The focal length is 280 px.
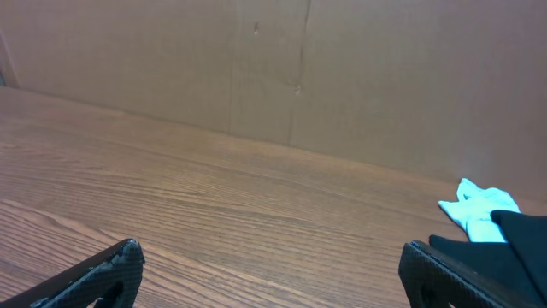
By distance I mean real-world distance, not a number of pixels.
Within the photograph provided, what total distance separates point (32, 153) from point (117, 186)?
20.2cm

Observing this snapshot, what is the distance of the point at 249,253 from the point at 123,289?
270mm

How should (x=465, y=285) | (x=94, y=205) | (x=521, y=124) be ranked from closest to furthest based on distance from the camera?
(x=465, y=285), (x=94, y=205), (x=521, y=124)

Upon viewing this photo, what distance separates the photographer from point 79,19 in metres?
0.66

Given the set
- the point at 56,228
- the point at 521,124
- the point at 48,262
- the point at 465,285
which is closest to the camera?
the point at 465,285

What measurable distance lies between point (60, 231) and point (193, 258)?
0.17 metres

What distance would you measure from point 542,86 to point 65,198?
785mm

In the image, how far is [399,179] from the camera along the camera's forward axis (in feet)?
1.85

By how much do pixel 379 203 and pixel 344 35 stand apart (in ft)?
1.04

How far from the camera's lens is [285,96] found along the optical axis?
601 millimetres

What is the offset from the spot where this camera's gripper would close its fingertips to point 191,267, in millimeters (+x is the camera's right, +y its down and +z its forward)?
(-89, 94, 216)

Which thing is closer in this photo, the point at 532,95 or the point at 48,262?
the point at 48,262

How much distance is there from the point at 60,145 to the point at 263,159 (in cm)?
39.2

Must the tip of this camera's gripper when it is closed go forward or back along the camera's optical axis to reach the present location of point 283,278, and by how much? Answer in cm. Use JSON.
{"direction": "forward", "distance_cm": 21.7}

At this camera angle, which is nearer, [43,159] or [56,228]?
[56,228]

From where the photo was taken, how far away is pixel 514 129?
0.51 metres

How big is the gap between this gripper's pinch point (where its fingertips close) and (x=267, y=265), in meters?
0.25

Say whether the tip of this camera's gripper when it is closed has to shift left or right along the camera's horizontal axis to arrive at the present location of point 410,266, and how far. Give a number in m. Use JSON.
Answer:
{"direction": "right", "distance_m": 0.045}

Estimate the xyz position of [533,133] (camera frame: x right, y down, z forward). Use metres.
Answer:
(0.484, -0.037, 0.506)

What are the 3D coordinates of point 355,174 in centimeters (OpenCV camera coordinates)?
(16.9, 4.4, 55.6)

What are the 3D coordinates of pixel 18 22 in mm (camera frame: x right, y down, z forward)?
(-648, -334, 707)

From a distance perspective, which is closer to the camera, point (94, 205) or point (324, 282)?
point (324, 282)

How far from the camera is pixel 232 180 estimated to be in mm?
483

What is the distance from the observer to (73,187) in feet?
1.36

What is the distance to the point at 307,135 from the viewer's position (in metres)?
0.62

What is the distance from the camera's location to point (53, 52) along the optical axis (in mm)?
716

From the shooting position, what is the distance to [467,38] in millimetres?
475
